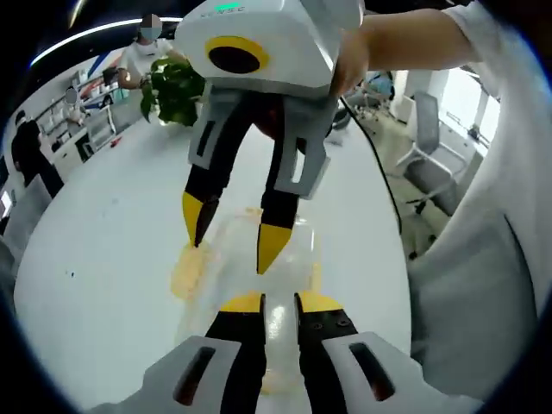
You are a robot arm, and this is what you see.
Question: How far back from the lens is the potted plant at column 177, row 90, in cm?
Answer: 36.7

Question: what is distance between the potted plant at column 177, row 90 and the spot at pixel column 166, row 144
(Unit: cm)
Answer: 18.5

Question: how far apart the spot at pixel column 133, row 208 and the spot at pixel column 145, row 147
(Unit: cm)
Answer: 33.4

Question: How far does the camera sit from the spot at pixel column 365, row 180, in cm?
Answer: 37.5

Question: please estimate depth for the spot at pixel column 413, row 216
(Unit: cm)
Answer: 123.2

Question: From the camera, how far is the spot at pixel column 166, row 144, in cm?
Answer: 48.3

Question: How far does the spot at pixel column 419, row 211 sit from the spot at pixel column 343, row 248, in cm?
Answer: 141.7

